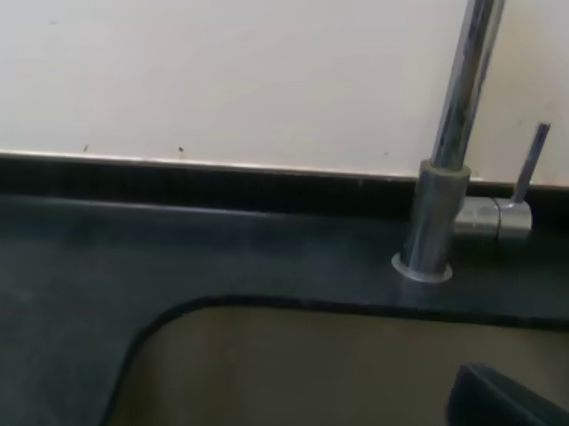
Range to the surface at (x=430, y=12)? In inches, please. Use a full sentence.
The estimated depth of the surface at (x=430, y=12) from the camera is 17.9 in.
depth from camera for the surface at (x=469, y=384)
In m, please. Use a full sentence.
The surface at (x=469, y=384) has a depth from the camera of 0.097 m.
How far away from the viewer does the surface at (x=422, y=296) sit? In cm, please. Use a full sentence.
The range from the camera to the surface at (x=422, y=296) is 42.2 cm.
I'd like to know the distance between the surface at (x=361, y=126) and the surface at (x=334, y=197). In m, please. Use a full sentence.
The vector from the surface at (x=361, y=126) to the surface at (x=334, y=197) has a length of 0.075 m.
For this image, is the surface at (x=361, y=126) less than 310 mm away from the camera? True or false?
False.
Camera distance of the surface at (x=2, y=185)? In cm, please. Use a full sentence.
Looking through the camera, the surface at (x=2, y=185) is about 50.0 cm away.
